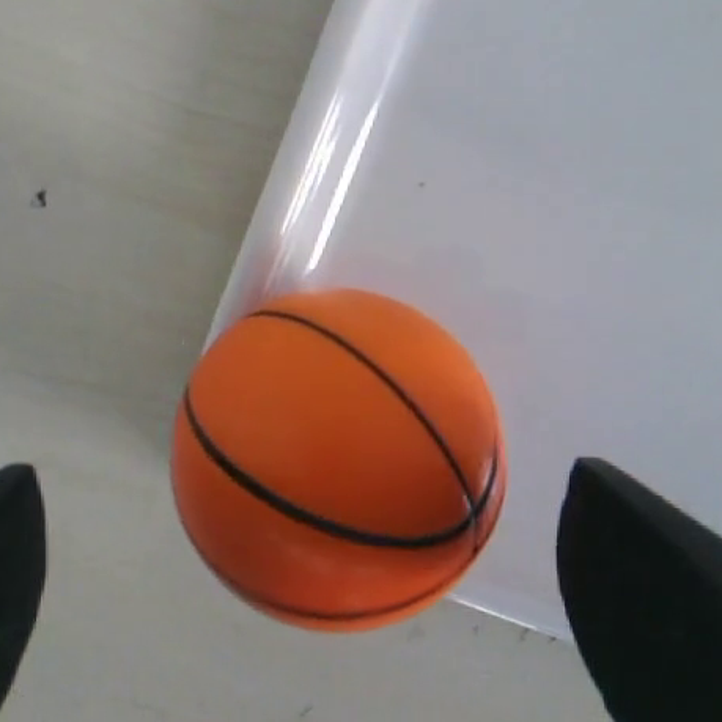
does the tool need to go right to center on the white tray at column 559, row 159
Yes
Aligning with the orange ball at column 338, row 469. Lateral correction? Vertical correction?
0.005 m right, then 0.010 m up
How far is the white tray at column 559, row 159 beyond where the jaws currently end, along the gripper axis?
0.059 m
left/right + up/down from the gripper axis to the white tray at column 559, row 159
0.053 m right, then 0.046 m up
